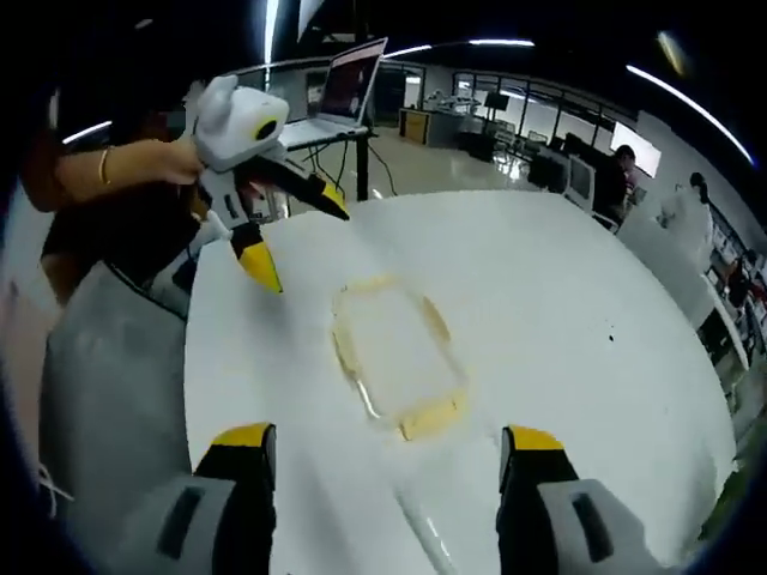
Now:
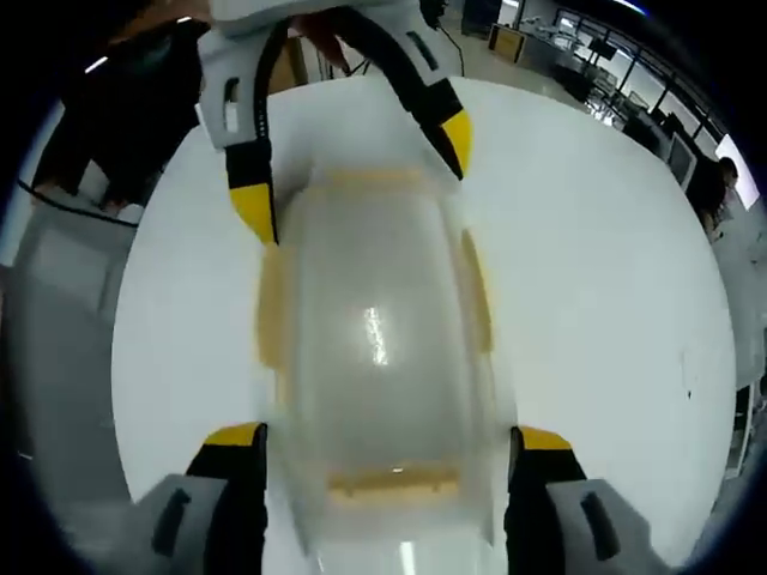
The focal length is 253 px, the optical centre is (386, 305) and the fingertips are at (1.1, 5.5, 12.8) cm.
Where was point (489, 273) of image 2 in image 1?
[448, 318]
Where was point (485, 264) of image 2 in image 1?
[444, 313]
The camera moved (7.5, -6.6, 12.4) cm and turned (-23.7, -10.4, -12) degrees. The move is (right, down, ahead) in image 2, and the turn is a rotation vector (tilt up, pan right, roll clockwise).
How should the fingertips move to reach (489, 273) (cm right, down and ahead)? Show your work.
Same point in image 1: (448, 318)
Lens distortion: small
Corrected for the turn = (448, 318) rotated by (23.7, 10.4, 12) degrees = (512, 227)
Disparity in y = 227 - 273 = -46 px
Pixels from centre = 227 - 305 = -78 px
Depth = (focal length * move down - pixels from centre * move ahead) / disparity = (253 * (-6.6) - (-78) * 12.4) / (-46) = (-1669.8 - (-967.2)) / (-46) = -702.6 / (-46) = 15.3 cm
Right of the camera ~ 6.7 cm
Down from the camera ~ -2.0 cm
Offset = (right, down, depth) - fingertips = (6.7, -2.0, 15.3) - (1.1, 5.5, 12.8) = (5.6, -7.5, 2.5) cm
If I closed now, would that point be between the fingertips? no
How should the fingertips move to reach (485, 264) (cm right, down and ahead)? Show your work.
Same point in image 1: (444, 313)
Lens distortion: small
Corrected for the turn = (444, 313) rotated by (23.7, 10.4, 12) degrees = (510, 220)
Disparity in y = 220 - 264 = -44 px
Pixels from centre = 220 - 305 = -85 px
Depth = (focal length * move down - pixels from centre * move ahead) / disparity = (253 * (-6.6) - (-85) * 12.4) / (-44) = (-1669.8 - (-1054)) / (-44) = -615.8 / (-44) = 14.0 cm
Right of the camera ~ 5.9 cm
Down from the camera ~ -2.4 cm
Offset = (right, down, depth) - fingertips = (5.9, -2.4, 14.0) - (1.1, 5.5, 12.8) = (4.8, -7.9, 1.2) cm
If I closed now, would that point be between the fingertips? no
